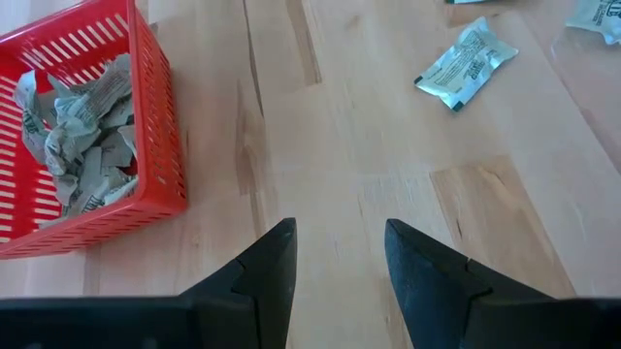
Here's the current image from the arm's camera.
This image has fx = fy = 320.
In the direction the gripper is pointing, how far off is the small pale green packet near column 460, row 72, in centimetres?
9.8 centimetres

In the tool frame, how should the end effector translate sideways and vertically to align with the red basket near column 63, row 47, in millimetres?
left: 182 millimetres and up: 67 millimetres

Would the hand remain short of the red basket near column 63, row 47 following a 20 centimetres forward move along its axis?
no

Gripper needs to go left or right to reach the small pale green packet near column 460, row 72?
right

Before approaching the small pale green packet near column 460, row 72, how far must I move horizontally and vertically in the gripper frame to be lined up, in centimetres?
right: 7.6 centimetres and up: 5.1 centimetres

